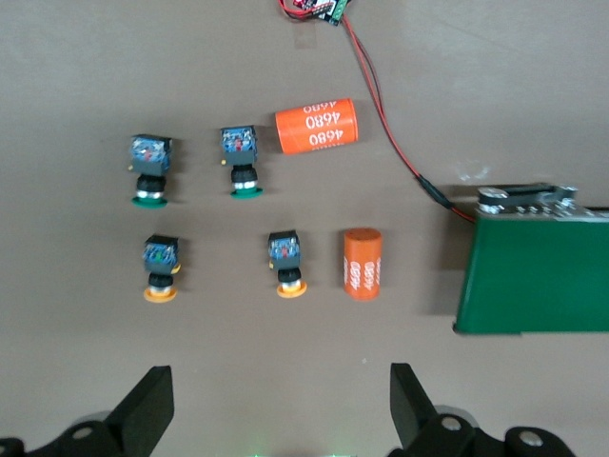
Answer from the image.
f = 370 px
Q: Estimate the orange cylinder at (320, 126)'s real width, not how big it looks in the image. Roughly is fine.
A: around 0.04 metres
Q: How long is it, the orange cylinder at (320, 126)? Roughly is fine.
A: around 0.08 metres
